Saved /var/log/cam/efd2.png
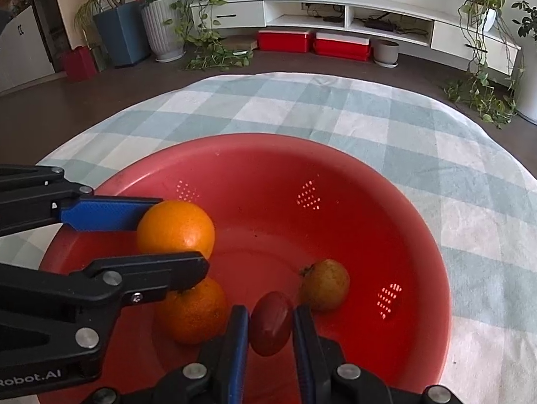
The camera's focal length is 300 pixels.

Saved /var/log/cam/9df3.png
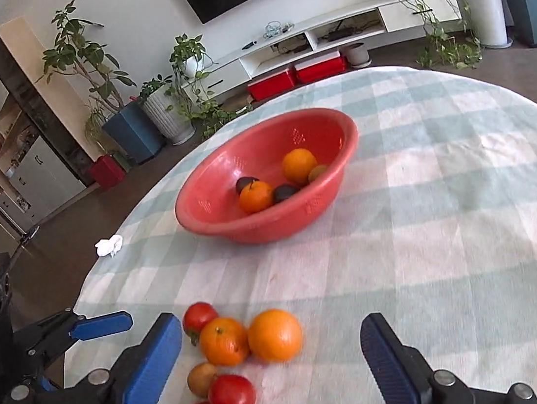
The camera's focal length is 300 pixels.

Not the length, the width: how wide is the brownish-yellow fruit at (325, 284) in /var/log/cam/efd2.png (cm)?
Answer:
2.6
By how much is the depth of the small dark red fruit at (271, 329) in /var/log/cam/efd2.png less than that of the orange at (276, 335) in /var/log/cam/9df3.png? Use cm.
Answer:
6.9
